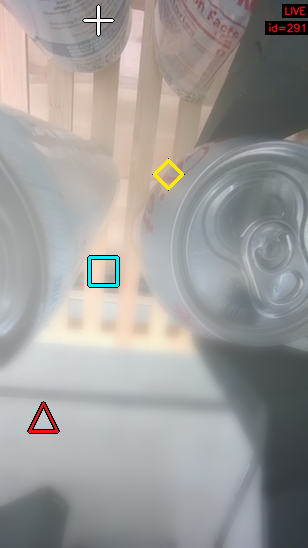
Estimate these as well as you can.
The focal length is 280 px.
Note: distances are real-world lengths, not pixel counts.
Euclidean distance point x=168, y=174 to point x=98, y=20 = 8 centimeters
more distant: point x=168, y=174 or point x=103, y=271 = Point x=103, y=271
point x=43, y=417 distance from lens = 153 centimeters
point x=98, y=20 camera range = 11 centimeters
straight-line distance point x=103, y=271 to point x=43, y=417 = 166 centimeters
